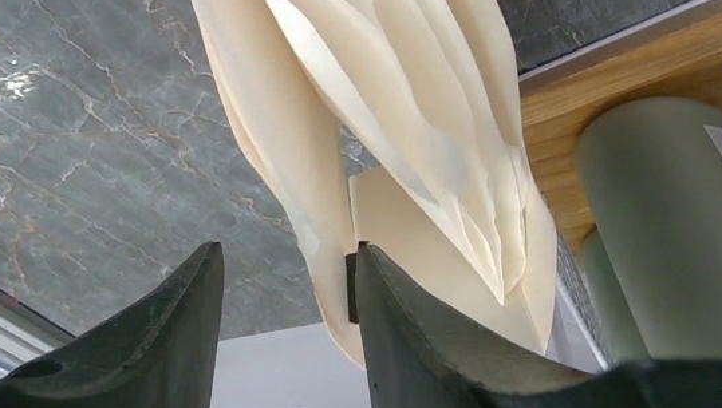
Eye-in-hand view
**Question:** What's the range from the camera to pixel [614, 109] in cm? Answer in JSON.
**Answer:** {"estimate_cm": 26.1}

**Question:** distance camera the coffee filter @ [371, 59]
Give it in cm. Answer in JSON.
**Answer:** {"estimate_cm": 14.3}

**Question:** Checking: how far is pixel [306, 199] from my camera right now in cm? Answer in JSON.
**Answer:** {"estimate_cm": 14.8}

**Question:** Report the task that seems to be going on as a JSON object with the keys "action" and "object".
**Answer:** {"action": "grasping or separating", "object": "cream paper filters"}

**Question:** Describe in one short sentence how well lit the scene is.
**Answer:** The scene is well lit, with a bright reflection on the grey marbled surface at the upper left.

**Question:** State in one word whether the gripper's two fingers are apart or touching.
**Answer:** apart

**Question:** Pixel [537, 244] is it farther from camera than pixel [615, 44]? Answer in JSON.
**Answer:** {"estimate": false}

